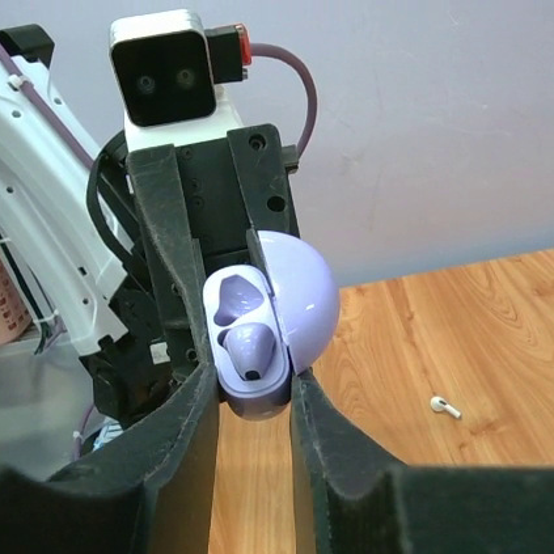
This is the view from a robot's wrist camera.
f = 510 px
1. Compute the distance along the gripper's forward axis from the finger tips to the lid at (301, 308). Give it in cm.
0.5 cm
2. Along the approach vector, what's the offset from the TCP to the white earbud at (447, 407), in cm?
17.0 cm
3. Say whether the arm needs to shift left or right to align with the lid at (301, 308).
Right
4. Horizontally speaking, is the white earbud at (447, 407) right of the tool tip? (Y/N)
Y
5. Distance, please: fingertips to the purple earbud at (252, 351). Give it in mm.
17 mm
